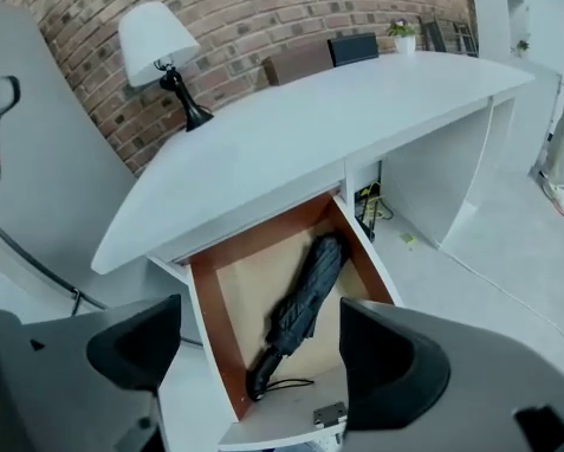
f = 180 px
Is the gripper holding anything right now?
No, it doesn't appear to be holding anything

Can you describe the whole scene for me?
A white desk with a curved top stands in a room with a brick-patterned wall and a pale floor. A lamp with a white shade and a small potted plant sit on the desk. Below the top, a drawer is pulled open with a folded black umbrella inside, and the gripper's two fingers are in the foreground.

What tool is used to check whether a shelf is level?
A spirit level

Where along the depth axis is the point at <199, 245>, counting from the camera? Tell me briefly.
23.0 centimetres, roughly.

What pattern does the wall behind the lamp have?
A brick pattern

How far back from the lens is the point at <218, 188>? Tell me briefly.
Its depth is about 17.4 centimetres.

Tell me the distance from the viewpoint to the black folded umbrella at pixel <297, 311>. Tell me briefly.
It's roughly 27.6 centimetres from the lens.

Determine whether the open wooden drawer at pixel <206, 322> is positioned farther from the camera than the white desk at pixel <284, 134>. Return a boolean.
True

